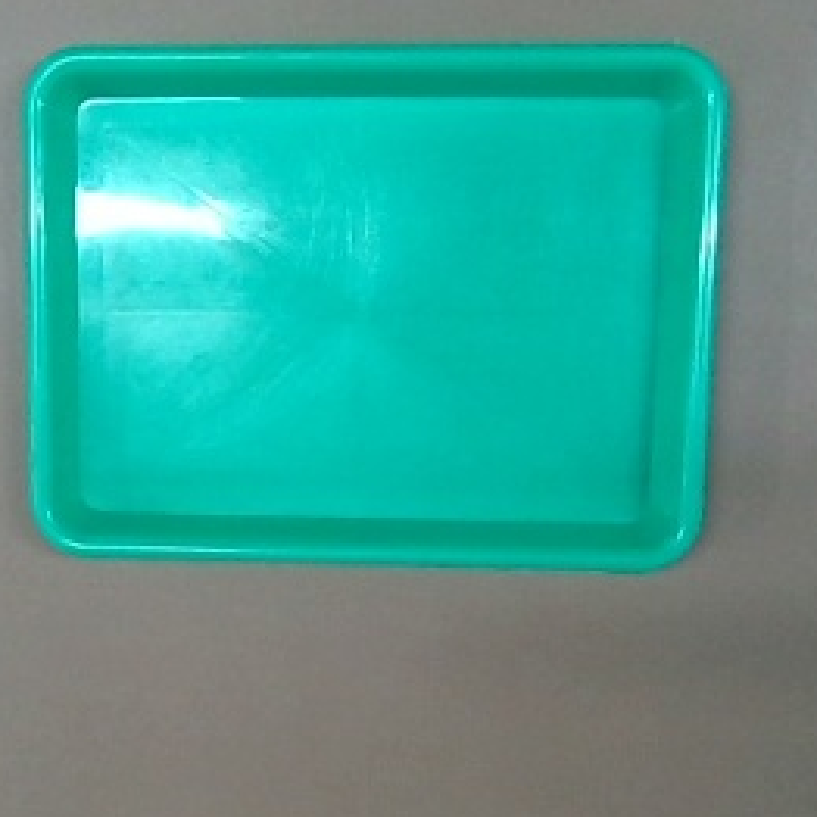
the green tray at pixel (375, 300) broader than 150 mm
Yes
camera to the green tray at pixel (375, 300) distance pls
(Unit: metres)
0.62
